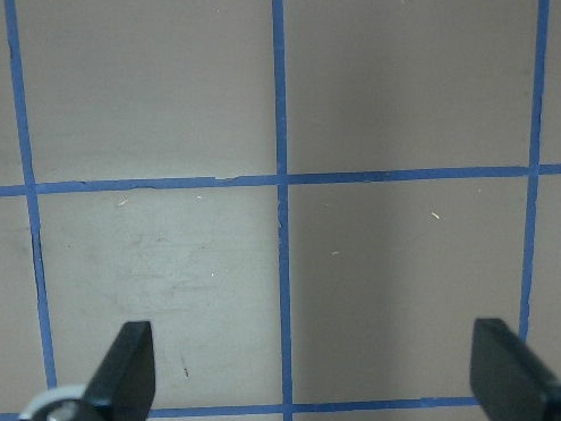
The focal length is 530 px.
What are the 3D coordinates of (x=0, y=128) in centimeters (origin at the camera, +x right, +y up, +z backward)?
(-26.1, 7.6, -49.0)

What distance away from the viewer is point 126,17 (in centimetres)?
47.4

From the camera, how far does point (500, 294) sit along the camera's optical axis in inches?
20.93

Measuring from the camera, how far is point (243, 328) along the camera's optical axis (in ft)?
1.75

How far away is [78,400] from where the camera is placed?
0.11 m

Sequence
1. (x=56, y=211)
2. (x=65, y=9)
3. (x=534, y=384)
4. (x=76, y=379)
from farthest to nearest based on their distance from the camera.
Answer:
(x=76, y=379), (x=56, y=211), (x=65, y=9), (x=534, y=384)

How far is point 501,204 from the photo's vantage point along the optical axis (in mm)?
514

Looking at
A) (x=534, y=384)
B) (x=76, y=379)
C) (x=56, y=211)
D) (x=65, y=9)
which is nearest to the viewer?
(x=534, y=384)

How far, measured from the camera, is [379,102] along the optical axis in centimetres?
49.3

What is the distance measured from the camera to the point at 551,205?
516mm

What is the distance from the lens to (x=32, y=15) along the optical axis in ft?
1.55

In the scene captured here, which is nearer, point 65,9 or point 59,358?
point 65,9

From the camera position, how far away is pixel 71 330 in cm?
53.0

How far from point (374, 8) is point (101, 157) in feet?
0.94

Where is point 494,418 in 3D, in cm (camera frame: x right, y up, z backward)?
(5.2, -5.1, -13.1)

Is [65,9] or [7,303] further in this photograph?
[7,303]

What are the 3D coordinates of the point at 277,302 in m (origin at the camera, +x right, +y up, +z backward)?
(-0.003, -0.091, -0.528)

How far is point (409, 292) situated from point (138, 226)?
10.77 inches

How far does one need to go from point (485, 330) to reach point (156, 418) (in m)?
0.49

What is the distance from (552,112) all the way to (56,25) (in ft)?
1.52

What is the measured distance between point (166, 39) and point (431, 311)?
0.37 meters

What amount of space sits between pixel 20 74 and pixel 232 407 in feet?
1.26

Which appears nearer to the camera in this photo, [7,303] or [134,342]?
[134,342]
